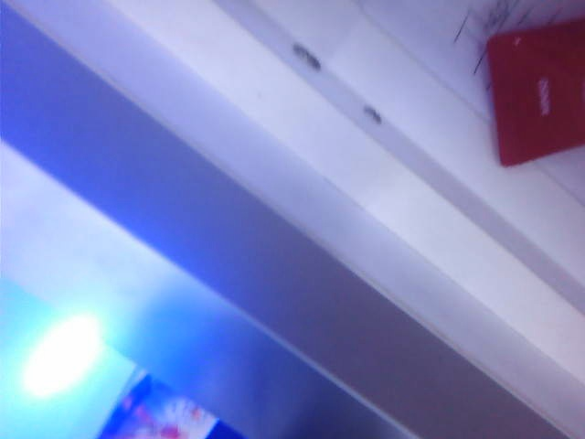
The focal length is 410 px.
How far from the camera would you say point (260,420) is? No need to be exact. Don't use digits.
seventy-seven millimetres
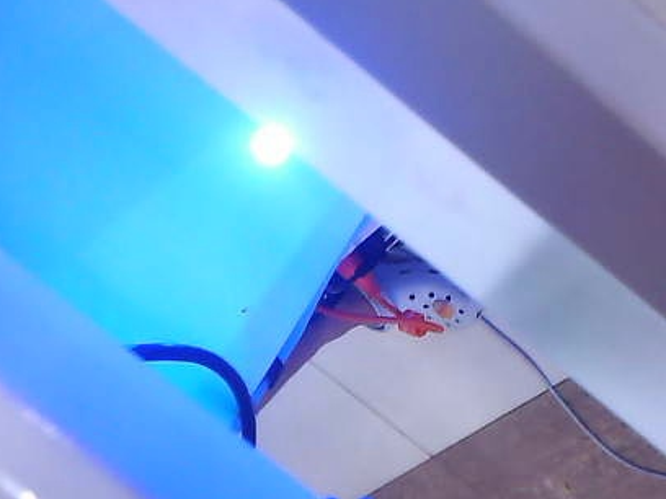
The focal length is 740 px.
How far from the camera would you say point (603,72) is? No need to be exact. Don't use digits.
one hundred twenty-two millimetres
